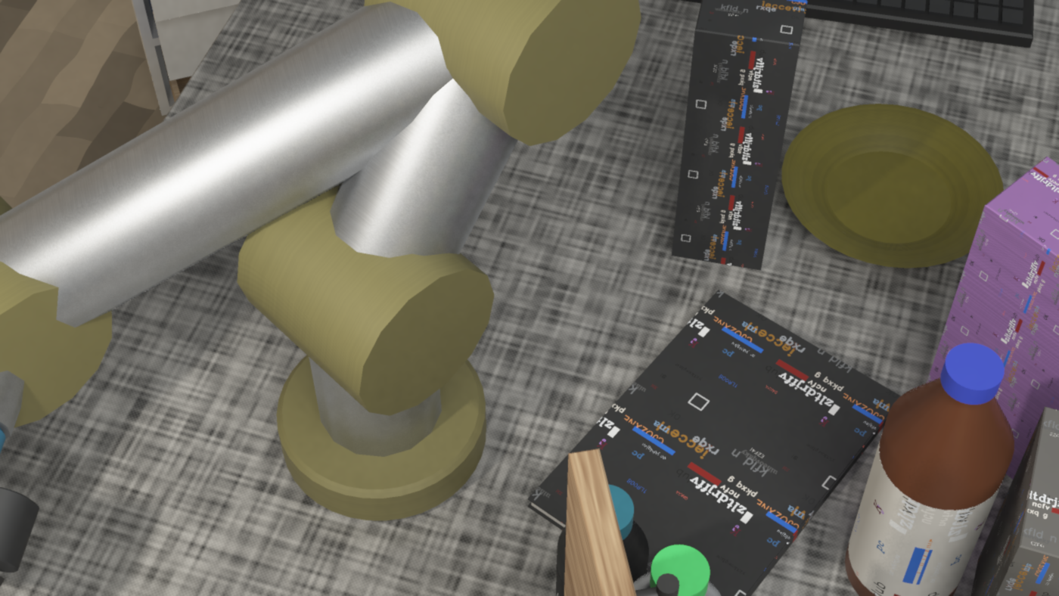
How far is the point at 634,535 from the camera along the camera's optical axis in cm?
88.5

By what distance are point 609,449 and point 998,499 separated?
0.249 metres

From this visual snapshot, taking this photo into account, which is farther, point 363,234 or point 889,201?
point 889,201

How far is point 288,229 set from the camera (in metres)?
0.918

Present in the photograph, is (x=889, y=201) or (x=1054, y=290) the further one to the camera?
(x=889, y=201)

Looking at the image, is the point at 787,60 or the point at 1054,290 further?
the point at 787,60

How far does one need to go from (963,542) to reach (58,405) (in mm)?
531

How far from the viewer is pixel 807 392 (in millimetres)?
1078

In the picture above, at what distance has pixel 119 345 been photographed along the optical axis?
3.658 feet

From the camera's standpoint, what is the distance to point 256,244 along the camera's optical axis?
92.7 cm

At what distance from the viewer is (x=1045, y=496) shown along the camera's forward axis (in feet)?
2.766

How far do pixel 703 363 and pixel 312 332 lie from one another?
30.0 centimetres

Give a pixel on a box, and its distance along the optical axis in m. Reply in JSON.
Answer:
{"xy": [735, 128], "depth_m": 1.049}

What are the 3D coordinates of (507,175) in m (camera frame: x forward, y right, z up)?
(1.210, -0.017, 0.090)

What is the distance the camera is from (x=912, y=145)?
47.92 inches

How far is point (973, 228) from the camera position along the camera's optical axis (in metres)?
1.158

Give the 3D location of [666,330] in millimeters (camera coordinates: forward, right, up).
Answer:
(1121, 94, -23)

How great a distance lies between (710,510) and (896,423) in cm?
17.4
